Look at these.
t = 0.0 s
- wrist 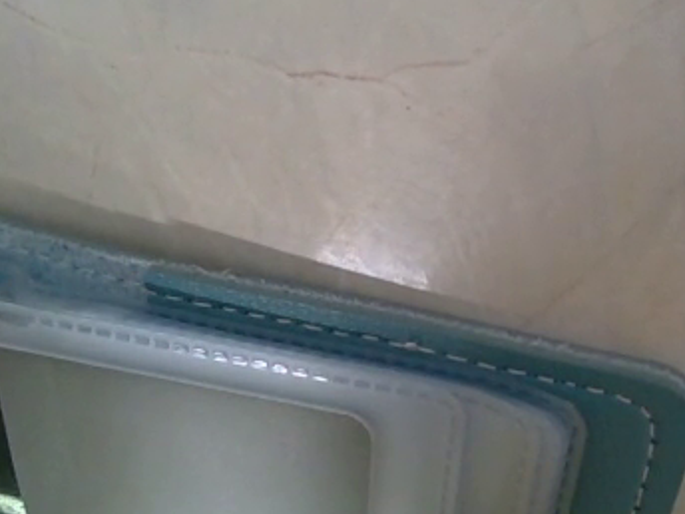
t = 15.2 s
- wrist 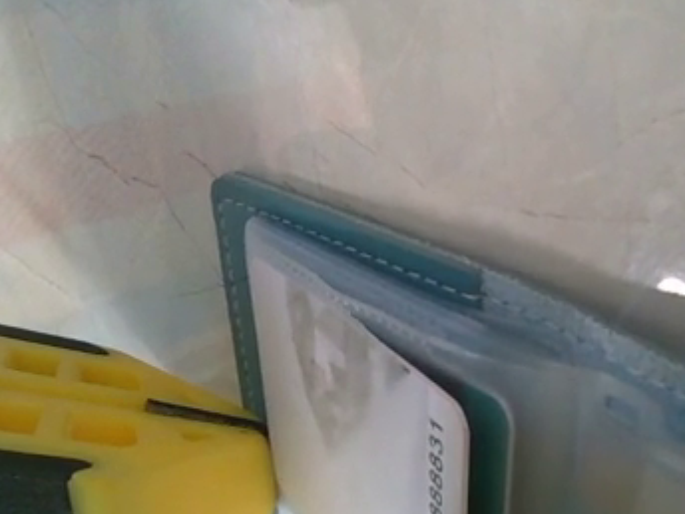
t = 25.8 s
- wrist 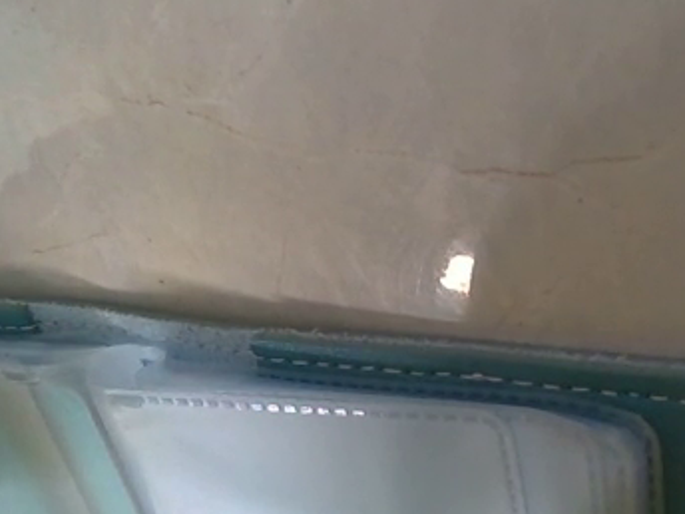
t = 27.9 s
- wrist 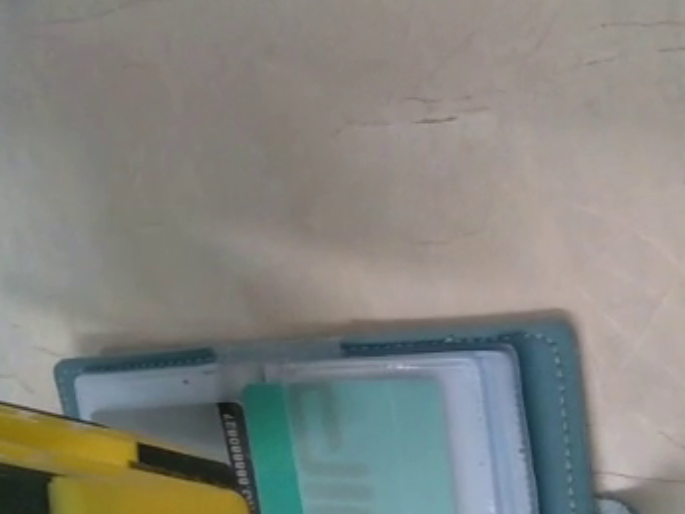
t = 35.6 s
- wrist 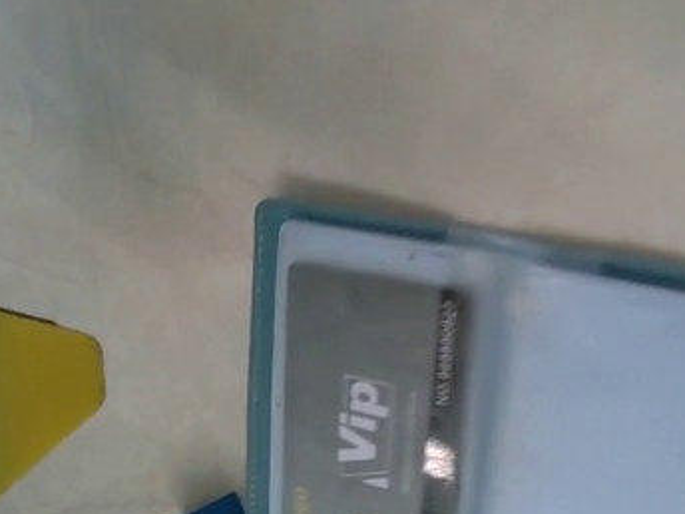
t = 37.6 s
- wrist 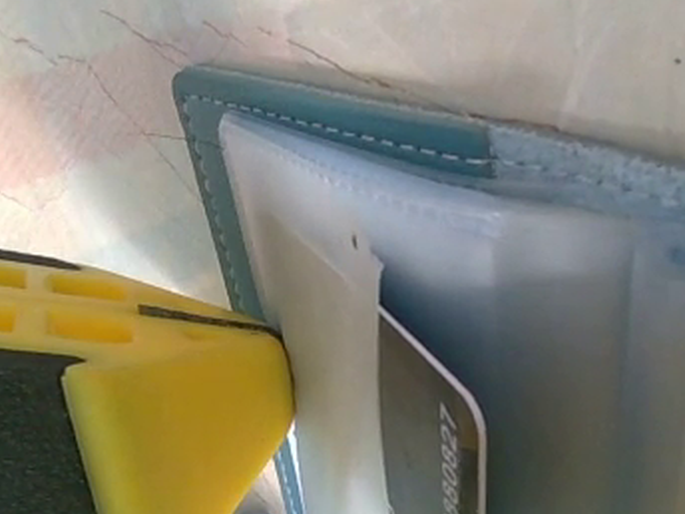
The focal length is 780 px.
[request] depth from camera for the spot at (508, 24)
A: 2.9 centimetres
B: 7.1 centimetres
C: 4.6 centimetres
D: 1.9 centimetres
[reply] B
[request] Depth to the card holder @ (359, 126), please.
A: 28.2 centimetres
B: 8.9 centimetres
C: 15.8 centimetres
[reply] B
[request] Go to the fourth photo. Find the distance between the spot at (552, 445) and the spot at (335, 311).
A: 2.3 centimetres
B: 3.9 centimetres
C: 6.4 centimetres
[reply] C
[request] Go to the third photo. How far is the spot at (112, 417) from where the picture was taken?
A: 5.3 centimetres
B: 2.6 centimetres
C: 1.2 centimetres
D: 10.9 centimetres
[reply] D
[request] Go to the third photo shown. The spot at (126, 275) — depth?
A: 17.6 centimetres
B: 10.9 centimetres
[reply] B
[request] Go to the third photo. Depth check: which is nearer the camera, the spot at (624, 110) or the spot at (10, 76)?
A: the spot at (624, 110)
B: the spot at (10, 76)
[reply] A
